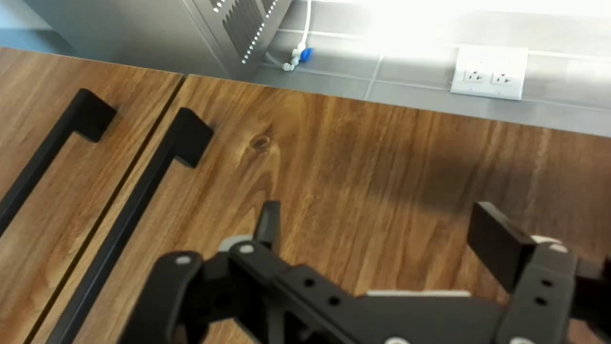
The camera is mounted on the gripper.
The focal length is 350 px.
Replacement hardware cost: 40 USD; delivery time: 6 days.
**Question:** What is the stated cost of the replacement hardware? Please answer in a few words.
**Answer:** 40 USD

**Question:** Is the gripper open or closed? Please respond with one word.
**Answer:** Open

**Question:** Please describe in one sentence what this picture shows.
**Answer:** A black robotic gripper is positioned in front of brown wood-grain panels with long black handles, with a white electrical outlet and a grey metallic object visible beyond them.

**Question:** Checking: how far is the similar handle at x=40, y=162 from my camera right now? Roughly is fine. Don't use digits.
**Answer:** Ten inches

**Question:** What is the distance between the camera and the surface at x=128, y=200? Roughly is fine. Don't use digits.
**Answer:** Nine inches

**Question:** Is the separation between the surface at x=561, y=103 and the camera under 30 inches? Answer yes or no.
**Answer:** Yes

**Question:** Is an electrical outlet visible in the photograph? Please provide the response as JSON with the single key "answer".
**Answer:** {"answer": "yes"}

